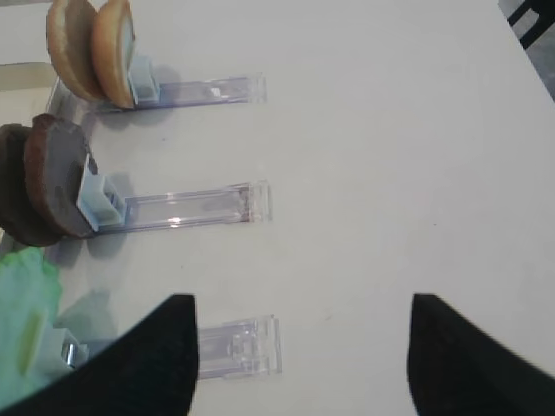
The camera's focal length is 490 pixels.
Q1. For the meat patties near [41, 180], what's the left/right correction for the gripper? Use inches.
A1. 7 left

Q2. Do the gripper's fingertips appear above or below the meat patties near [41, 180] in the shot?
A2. below

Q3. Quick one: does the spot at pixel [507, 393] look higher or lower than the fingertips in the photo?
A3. lower

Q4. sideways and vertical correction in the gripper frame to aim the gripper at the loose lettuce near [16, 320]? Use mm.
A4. 162 left, then 86 down

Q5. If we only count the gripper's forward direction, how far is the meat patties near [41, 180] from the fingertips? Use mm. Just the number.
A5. 202

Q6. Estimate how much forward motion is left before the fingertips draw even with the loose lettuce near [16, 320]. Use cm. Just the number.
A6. 14

